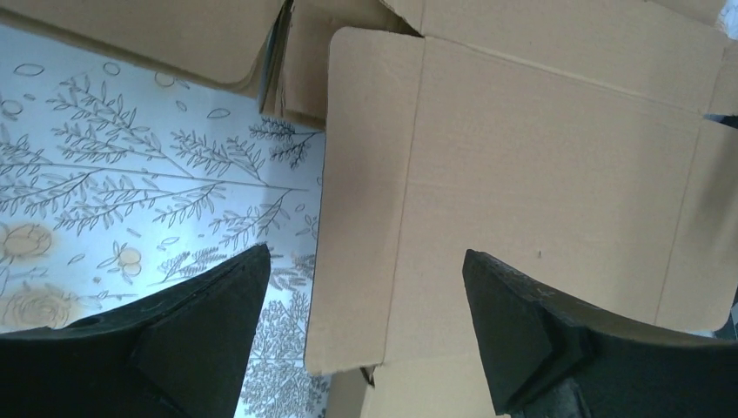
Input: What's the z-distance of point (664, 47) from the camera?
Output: Point (664, 47) sits about 255 mm away.
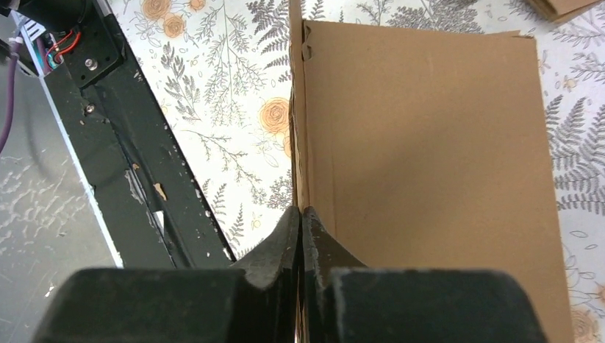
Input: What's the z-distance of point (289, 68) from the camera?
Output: Point (289, 68) sits about 340 mm away.
